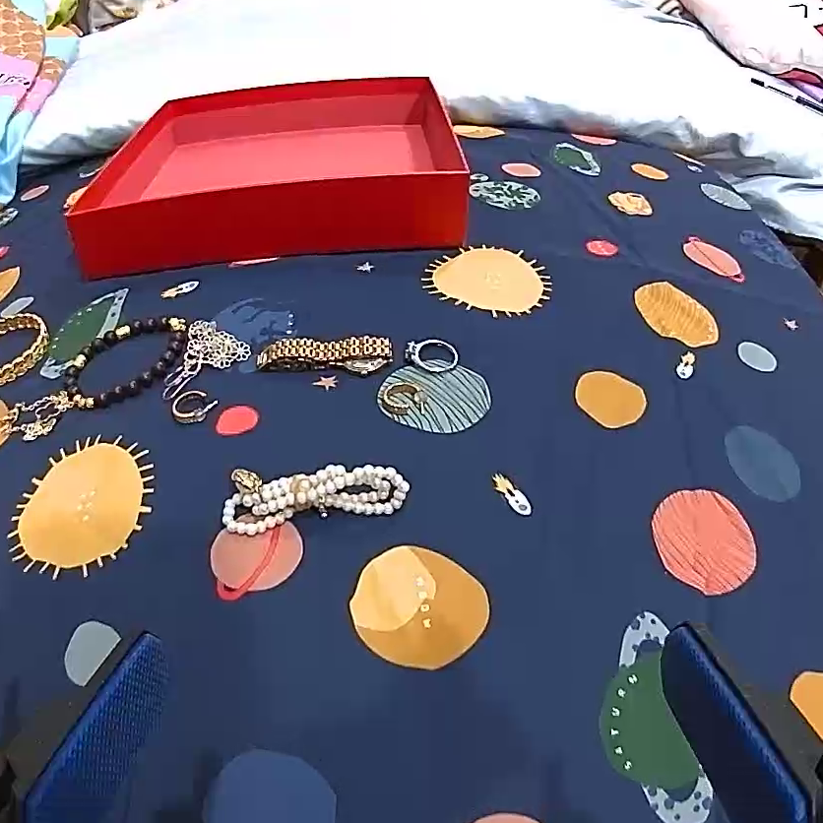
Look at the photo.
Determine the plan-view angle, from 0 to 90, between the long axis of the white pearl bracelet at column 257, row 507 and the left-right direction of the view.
About 4°.
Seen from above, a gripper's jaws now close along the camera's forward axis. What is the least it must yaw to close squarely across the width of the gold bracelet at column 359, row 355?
About 4°.
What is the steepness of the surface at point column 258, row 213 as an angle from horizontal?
About 89°.
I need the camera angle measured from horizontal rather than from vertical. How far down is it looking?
About 46°.
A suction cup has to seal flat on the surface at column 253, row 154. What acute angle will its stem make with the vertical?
About 2°.
